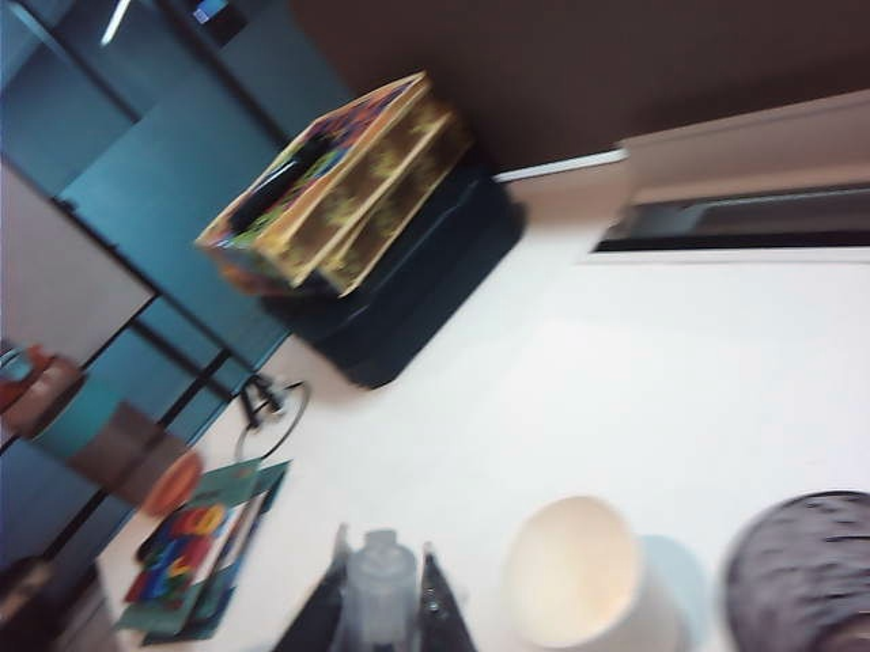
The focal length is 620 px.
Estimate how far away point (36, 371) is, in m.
0.700
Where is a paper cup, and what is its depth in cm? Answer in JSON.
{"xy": [585, 591], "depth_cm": 31.4}
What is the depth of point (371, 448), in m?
0.613
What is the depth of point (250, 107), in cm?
301.3
